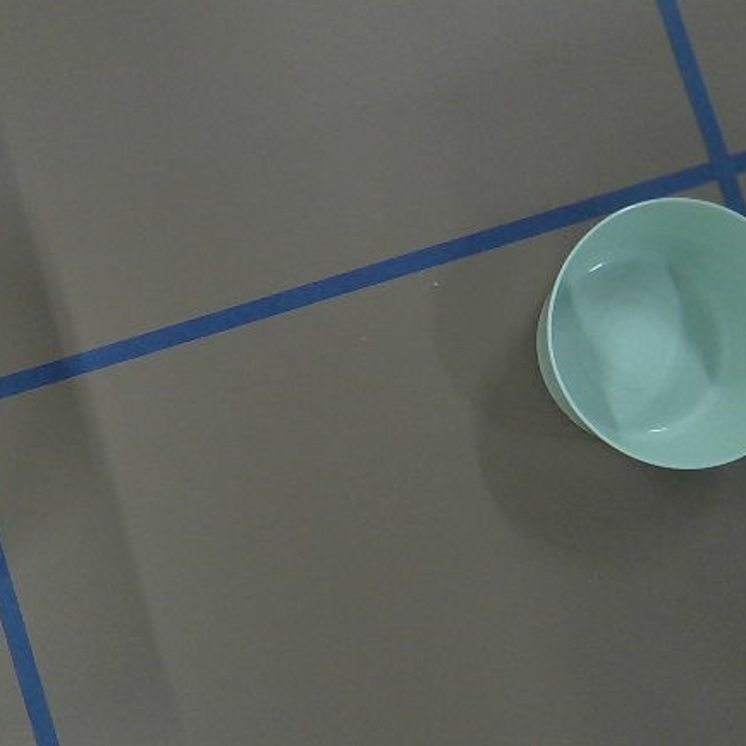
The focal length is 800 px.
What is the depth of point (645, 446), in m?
0.385
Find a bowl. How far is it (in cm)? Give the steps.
Pixel: (674, 332)
Endpoints: (670, 198), (670, 468)
Span in pixels = 468 - 198 = 270 px
Physical span ≈ 12.1 cm
Depth = focal length · physical span / span in pixels = 800 · 12.1 / 270 = 35.9 cm
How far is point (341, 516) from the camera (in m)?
0.384
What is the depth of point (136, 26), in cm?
39.5
